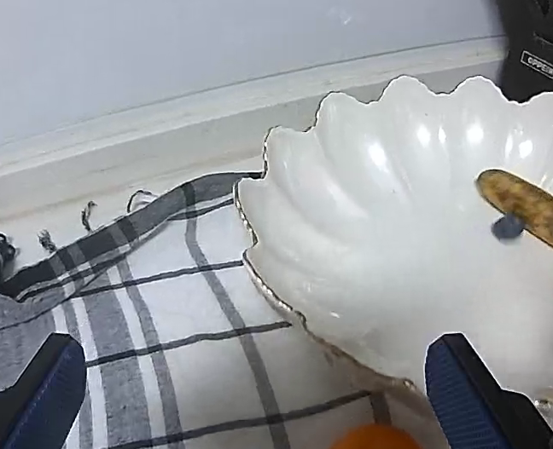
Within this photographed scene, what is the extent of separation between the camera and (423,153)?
38.7cm

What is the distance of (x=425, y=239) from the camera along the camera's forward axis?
13.82 inches

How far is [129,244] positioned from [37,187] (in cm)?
11.7

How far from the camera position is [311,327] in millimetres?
257

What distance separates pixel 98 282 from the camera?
0.351 m

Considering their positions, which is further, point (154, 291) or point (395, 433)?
point (154, 291)

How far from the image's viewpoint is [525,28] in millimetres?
414

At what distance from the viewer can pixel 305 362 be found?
291mm

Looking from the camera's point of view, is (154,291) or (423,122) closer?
(154,291)

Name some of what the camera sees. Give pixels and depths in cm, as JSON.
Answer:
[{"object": "white bowl", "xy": [373, 169], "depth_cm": 38.2}, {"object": "small banana", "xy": [532, 213], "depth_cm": 32.4}]

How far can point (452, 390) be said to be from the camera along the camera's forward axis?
9.8 cm

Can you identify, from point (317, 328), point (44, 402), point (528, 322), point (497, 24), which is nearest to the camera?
point (44, 402)

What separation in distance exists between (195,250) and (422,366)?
177 mm

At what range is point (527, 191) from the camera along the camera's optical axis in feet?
1.099

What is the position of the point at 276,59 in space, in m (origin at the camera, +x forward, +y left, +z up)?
(0.427, -0.001, 0.139)

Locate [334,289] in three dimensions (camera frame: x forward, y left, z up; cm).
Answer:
(31.7, -3.5, -3.9)

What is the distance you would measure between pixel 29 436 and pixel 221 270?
272mm

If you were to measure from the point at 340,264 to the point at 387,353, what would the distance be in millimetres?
75
